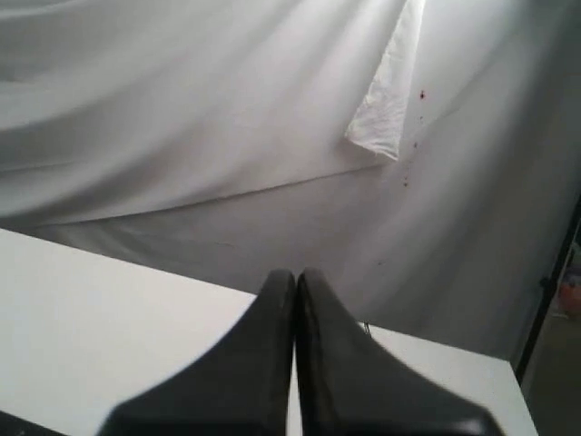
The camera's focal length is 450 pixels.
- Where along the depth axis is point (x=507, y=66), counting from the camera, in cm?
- 116.7 centimeters from the camera.
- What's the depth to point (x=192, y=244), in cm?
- The depth is 141.2 centimeters.
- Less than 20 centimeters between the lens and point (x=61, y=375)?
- Nope
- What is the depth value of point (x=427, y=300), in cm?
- Estimated at 136.5 centimeters.
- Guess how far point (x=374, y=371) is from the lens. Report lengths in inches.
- About 2.7 inches.
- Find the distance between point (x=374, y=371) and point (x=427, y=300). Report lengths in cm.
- Around 138.7 centimeters.
